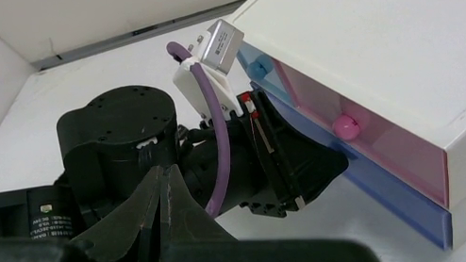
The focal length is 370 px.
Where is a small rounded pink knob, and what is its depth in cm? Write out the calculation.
Position in the image: (345, 127)
Edges: (336, 118), (355, 137)
Size in the image = √((355 - 336)² + (137 - 118)²) = 27 px
Actual size ≈ 1.9 cm
Distance = focal length × actual size / size in the image = 370 × 1.9 / 27 = 26.0 cm
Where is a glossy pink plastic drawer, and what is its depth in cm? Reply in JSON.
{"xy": [405, 155], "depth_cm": 23.7}
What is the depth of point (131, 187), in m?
0.218
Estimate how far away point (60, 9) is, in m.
0.805
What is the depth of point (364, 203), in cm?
34.9
